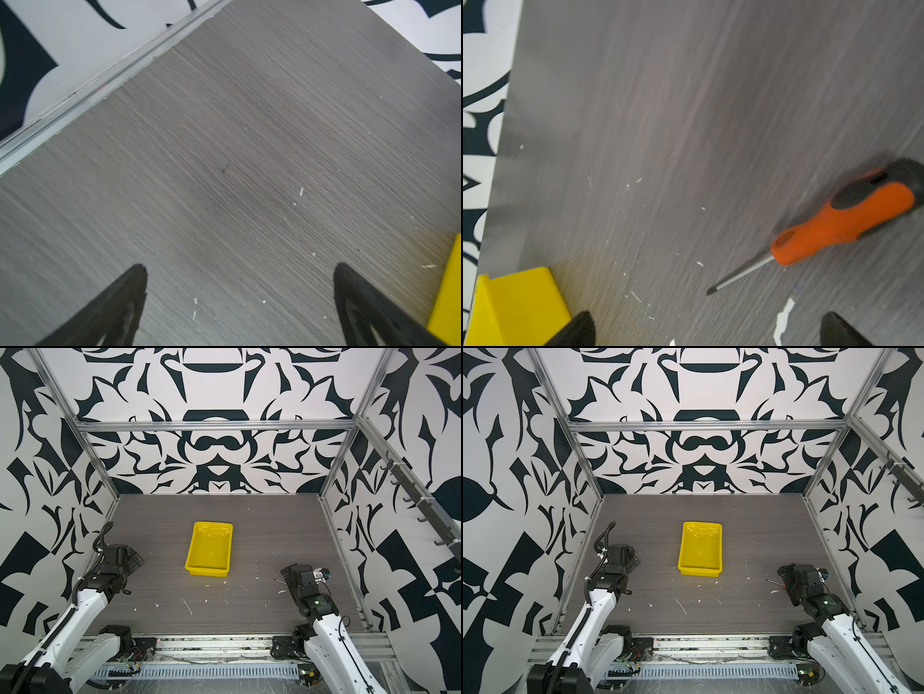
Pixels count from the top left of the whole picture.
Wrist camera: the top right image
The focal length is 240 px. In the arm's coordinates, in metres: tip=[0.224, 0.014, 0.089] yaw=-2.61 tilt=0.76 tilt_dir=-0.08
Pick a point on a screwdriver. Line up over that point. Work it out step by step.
Screwdriver: at (845, 217)
Going straight down, the gripper lands at: (780, 262)
Gap right in the picture ≈ 0.035 m
Gap up in the picture ≈ 0.030 m
Picture right, in the arm's axes = (cos(yaw), sin(yaw)) = (cos(-2.61), sin(-2.61)) = (-0.862, -0.507)
Picture up, in the arm's axes = (-sin(yaw), cos(yaw)) = (0.507, -0.862)
Move = gap right * picture right + gap up * picture up = 0.035 * (-0.862, -0.507) + 0.030 * (0.507, -0.862) = (-0.015, -0.044) m
Target = tip + move = (0.224, 0.014) + (-0.015, -0.044) = (0.209, -0.030) m
Length of the move = sqrt((-0.015)^2 + (-0.044)^2) = 0.046 m
Lined up before moving (within 0.02 m)? 0.046 >= 0.02, so no
